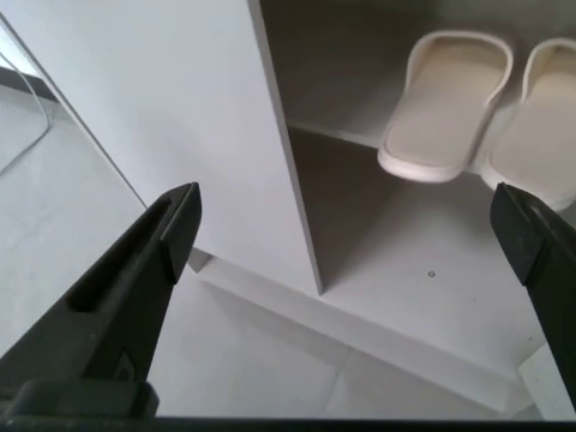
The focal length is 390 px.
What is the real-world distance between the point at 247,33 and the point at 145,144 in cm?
21.6

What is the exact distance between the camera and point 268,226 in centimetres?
41.7

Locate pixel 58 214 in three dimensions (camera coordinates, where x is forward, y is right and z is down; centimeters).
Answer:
(89.1, -49.9, -0.4)

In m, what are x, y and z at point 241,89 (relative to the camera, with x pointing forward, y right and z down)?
(0.274, -0.032, -0.087)

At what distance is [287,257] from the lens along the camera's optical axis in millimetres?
454

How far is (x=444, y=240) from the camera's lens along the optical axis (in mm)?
507

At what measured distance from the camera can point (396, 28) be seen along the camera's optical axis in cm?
42.8

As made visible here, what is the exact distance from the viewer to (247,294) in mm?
672

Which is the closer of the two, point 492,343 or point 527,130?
point 527,130

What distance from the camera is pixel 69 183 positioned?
941 millimetres

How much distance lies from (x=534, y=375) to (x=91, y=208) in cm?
86.1

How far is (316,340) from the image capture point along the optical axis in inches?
24.87

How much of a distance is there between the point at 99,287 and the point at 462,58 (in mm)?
364

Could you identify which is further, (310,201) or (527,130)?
(310,201)

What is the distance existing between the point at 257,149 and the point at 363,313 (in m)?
0.267

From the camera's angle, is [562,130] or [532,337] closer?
[562,130]

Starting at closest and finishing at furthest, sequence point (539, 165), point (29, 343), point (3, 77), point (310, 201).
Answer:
point (29, 343) → point (539, 165) → point (310, 201) → point (3, 77)

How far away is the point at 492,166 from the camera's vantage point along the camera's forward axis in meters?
0.274

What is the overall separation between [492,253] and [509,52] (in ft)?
0.884

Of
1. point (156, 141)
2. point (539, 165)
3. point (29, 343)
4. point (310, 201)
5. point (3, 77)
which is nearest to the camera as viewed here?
point (29, 343)

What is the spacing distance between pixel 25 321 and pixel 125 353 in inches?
32.32

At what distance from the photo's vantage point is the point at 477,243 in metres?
0.494

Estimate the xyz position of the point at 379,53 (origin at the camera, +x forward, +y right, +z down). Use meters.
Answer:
(0.409, 0.097, -0.173)
